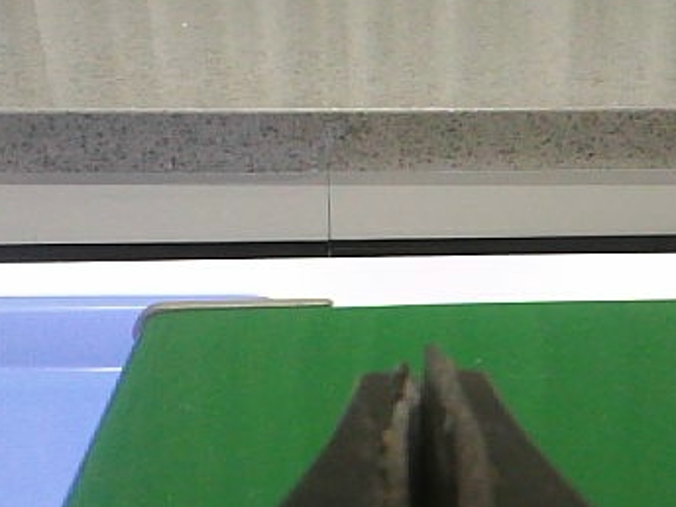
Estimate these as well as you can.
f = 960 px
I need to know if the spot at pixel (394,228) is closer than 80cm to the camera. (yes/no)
yes
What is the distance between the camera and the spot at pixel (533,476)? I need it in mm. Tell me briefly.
The z-distance from the camera to the spot at pixel (533,476) is 90mm.
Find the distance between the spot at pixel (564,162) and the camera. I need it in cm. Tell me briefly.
Relative to the camera, the spot at pixel (564,162) sits at a depth of 56.6cm.
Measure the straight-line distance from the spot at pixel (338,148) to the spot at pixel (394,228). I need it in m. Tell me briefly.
Going straight from the spot at pixel (338,148) to the spot at pixel (394,228) covers 0.067m.
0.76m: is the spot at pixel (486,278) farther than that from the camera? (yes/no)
no
